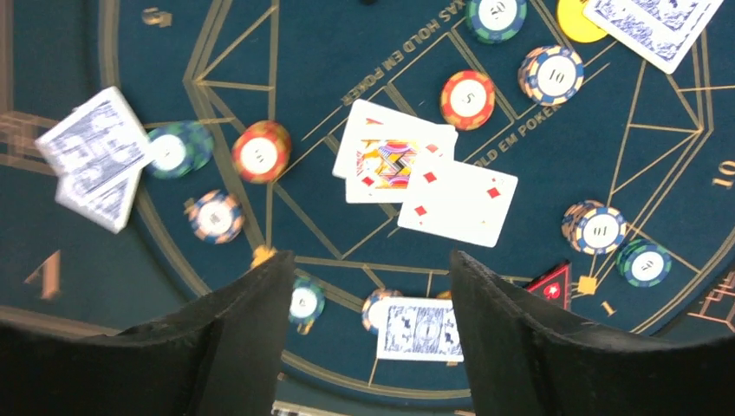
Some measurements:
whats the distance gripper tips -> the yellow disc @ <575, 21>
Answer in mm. about 265 mm
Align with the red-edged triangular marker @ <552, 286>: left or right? right
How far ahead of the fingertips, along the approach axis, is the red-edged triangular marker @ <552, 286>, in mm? about 98 mm
